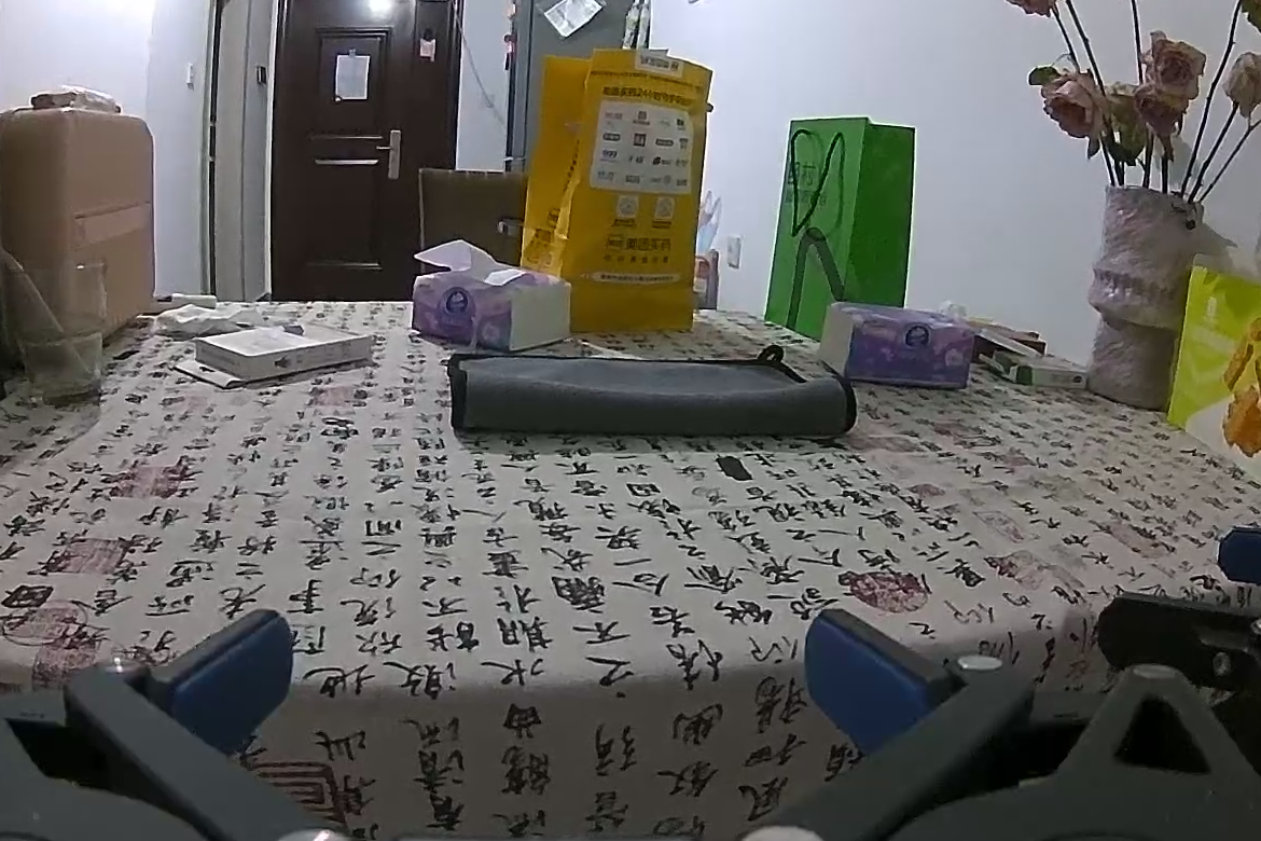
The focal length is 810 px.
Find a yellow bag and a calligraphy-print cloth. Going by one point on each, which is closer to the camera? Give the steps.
Yellow bag: pixel (618, 165), depth ≈ 79.2 cm
Calligraphy-print cloth: pixel (545, 632), depth ≈ 30.5 cm
Depths: 30.5 < 79.2
Closer: calligraphy-print cloth
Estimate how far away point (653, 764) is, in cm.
28.3
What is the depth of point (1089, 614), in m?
0.31
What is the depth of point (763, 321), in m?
1.00
